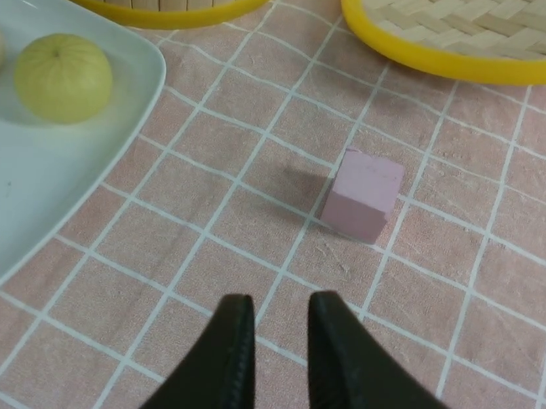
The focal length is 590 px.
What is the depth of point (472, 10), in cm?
44.5
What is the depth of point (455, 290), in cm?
33.6
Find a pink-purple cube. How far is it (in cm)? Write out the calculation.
Position in the image: (360, 201)
Endpoints: (348, 236), (377, 157)
Span in pixels = √((377 - 348)² + (236 - 157)²) = 84 px
Actual span ≈ 4.9 cm
Depth = focal length × actual span / span in pixels = 590 × 4.9 / 84 = 34.4 cm
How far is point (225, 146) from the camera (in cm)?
37.5
